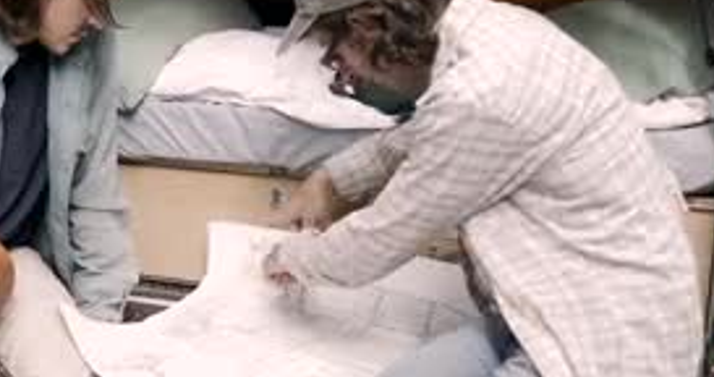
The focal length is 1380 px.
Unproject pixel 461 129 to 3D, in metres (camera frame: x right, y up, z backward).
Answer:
(0.16, 0.09, -2.17)

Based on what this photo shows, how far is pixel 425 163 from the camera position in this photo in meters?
2.21

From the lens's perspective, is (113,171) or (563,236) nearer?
(563,236)

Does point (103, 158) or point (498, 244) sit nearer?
point (498, 244)

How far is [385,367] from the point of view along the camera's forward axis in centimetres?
257

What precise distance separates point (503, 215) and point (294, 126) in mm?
734

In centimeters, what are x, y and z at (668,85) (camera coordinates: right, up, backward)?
(63, 21, -287)

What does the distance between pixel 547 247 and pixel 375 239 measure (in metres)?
0.28

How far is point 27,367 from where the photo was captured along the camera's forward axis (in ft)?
8.24

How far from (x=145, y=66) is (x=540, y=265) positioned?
1.17 meters

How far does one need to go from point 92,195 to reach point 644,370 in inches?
45.2

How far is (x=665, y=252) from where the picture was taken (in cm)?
227

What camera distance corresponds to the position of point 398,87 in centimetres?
234

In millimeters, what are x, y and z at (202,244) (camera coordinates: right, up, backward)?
(-334, -122, -2965)

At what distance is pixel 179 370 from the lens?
8.32 feet

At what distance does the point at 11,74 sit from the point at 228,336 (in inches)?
25.8

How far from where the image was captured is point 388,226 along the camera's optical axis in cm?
228

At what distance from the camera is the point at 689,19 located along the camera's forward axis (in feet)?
10.6

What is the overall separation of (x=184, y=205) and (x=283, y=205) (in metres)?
0.23

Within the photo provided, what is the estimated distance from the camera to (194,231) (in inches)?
117
